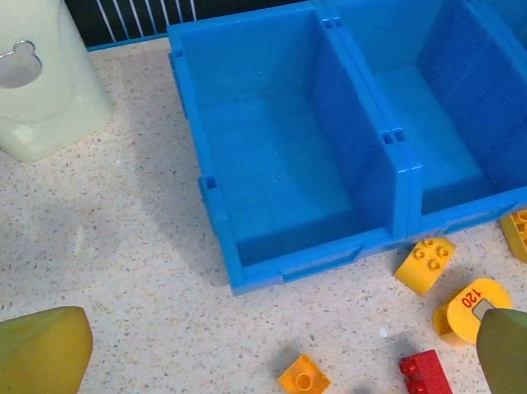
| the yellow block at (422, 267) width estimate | 3 centimetres |
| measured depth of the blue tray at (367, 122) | 32 centimetres |
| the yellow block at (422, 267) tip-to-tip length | 6 centimetres |
